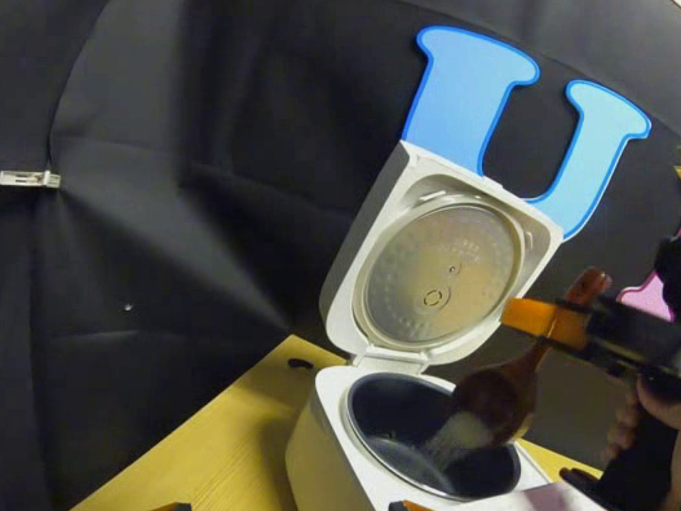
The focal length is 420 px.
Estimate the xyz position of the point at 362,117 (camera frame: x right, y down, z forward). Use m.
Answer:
(0.034, -0.222, 0.555)

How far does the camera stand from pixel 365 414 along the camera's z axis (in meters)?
0.435

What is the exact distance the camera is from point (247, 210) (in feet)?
2.150

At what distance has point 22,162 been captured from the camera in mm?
436

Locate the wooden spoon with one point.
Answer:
[502, 392]

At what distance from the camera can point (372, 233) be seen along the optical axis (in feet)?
1.188

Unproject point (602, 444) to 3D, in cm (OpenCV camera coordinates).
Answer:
(54.1, 38.6, 62.4)

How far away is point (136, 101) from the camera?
552 mm

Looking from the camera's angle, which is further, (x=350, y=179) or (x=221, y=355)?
(x=221, y=355)

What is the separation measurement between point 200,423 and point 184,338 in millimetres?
331

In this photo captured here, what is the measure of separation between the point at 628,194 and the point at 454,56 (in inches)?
12.28

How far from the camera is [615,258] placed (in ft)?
1.668

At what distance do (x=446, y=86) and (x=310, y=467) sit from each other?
0.538 metres

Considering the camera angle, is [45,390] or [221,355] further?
[221,355]

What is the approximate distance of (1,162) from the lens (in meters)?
0.402

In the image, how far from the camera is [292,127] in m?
0.587

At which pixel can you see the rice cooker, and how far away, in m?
(359, 510), 0.246 m

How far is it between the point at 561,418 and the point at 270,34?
878mm

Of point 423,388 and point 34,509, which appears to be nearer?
point 423,388
